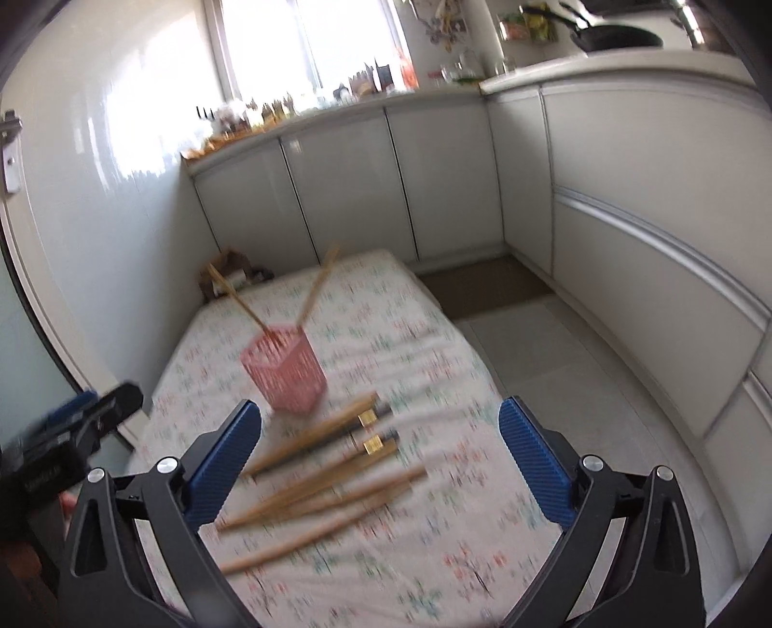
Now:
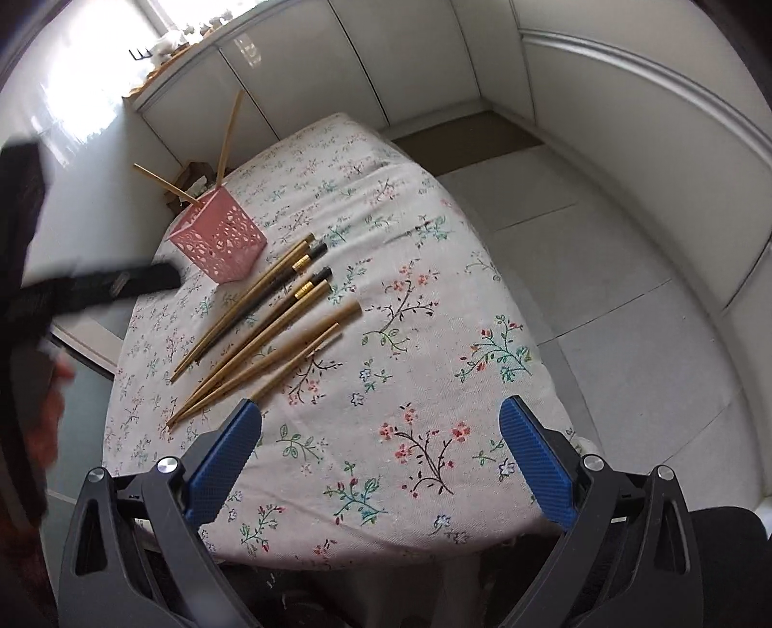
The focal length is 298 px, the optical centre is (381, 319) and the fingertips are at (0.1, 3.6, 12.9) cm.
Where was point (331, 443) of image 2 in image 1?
[403, 567]
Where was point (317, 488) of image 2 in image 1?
[390, 598]
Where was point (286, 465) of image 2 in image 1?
[361, 581]
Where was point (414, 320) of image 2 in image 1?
[470, 487]
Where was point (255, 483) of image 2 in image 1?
[330, 593]
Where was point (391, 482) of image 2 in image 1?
[451, 592]
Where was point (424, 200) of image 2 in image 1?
[476, 384]
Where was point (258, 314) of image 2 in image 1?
[326, 455]
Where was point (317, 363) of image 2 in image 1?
[390, 509]
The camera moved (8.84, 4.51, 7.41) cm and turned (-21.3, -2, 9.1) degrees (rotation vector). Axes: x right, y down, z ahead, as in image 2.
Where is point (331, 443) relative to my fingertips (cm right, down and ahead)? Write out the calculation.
In image 1: (403, 567)
Lens distortion: too large to triangulate
Depth ≈ 18.4 cm
Right of the camera ≈ -3.3 cm
Down from the camera ≈ 8.2 cm
From the fingertips = (right, down, depth) - fingertips = (-3.3, 8.2, 18.4) - (0.1, 3.6, 12.9) = (-3.4, 4.6, 5.5) cm
If I closed now, would that point be between the fingertips? no
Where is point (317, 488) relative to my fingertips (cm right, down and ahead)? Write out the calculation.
In image 1: (390, 598)
Lens distortion: too large to triangulate
Depth ≈ 16.8 cm
Right of the camera ≈ -4.1 cm
Down from the camera ≈ 11.0 cm
From the fingertips = (right, down, depth) - fingertips = (-4.1, 11.0, 16.8) - (0.1, 3.6, 12.9) = (-4.2, 7.4, 3.9) cm
If I closed now, would that point be between the fingertips? no
